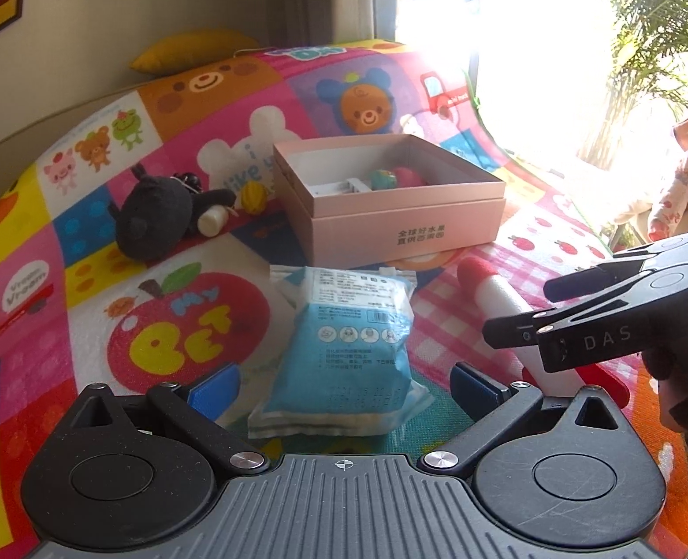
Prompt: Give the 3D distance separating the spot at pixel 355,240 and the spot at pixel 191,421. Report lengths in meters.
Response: around 0.209 m

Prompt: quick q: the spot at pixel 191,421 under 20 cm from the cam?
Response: yes

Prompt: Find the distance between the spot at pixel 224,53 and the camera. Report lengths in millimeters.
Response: around 758 mm

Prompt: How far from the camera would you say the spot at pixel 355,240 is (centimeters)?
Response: around 26.4 cm

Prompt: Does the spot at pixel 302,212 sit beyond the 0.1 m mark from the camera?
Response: yes

